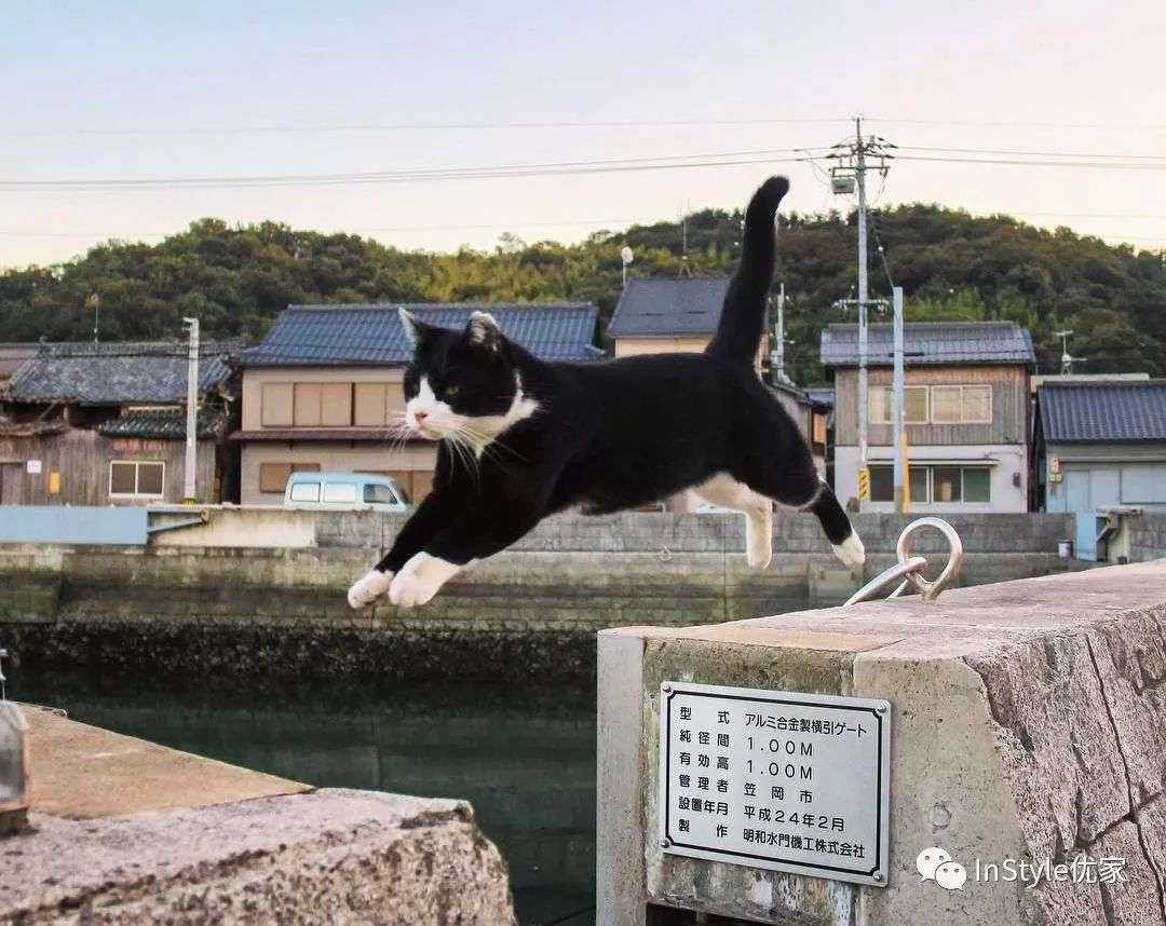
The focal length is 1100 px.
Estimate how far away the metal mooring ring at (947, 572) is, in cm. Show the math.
Edge pixels: (928, 516), (928, 599)
True size: about 34.8 cm
Size in pixels = 599 - 516 = 83 px
Distance = focal length * true size / size in pixels = 1100 * 34.8 / 83 = 461.2 cm
